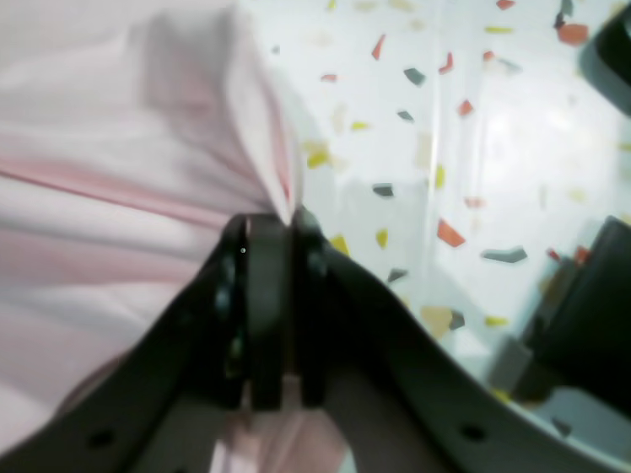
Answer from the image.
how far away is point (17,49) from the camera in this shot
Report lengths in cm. In camera coordinates, point (17,49) has a depth of 18.6 cm.
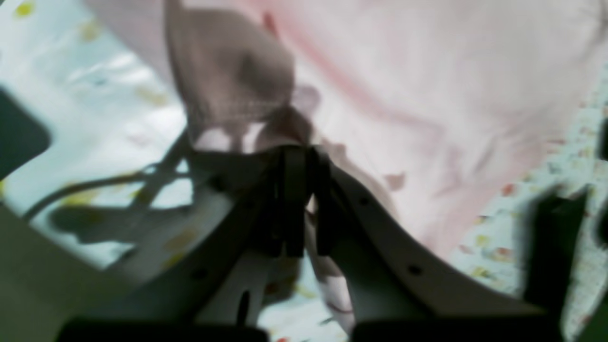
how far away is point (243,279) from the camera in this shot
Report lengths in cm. In camera coordinates, point (243,279) has a depth of 6.8 cm.
